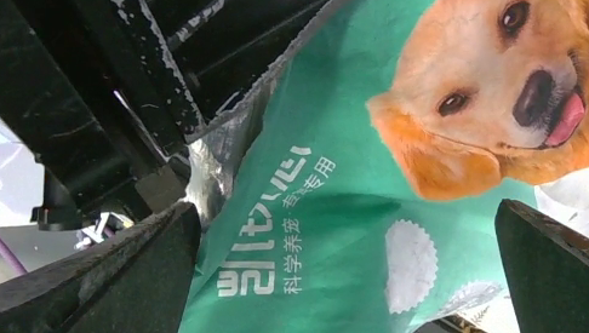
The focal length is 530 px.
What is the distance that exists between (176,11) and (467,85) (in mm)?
110

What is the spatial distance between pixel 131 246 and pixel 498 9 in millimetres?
134

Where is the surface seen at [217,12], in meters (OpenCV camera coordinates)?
(-0.016, -0.032, 0.110)

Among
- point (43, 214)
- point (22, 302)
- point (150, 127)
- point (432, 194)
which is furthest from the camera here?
point (43, 214)

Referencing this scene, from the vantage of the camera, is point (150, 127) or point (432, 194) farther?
point (432, 194)

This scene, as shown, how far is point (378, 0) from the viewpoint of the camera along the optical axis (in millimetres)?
150

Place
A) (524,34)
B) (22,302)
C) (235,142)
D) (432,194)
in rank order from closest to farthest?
1. (22,302)
2. (235,142)
3. (524,34)
4. (432,194)

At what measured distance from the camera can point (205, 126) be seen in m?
0.11

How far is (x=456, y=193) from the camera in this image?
0.659ft

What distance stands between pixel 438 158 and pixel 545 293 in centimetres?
8.6

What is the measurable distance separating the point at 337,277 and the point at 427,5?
0.318ft

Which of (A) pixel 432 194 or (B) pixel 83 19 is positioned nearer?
(B) pixel 83 19

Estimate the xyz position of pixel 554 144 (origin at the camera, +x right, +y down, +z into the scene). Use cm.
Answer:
(10.7, -0.9, 20.6)

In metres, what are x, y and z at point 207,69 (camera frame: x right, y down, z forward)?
(-0.018, -0.021, 0.115)

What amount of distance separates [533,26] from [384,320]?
4.71 inches

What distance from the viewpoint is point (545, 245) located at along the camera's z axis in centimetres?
10.9

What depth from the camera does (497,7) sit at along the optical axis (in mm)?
166

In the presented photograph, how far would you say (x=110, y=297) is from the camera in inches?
3.98

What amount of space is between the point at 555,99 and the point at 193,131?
151mm

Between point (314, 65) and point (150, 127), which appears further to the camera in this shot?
point (314, 65)

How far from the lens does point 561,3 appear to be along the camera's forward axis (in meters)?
0.17

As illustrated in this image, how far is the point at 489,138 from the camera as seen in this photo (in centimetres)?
19.3

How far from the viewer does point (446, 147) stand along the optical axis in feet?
0.62
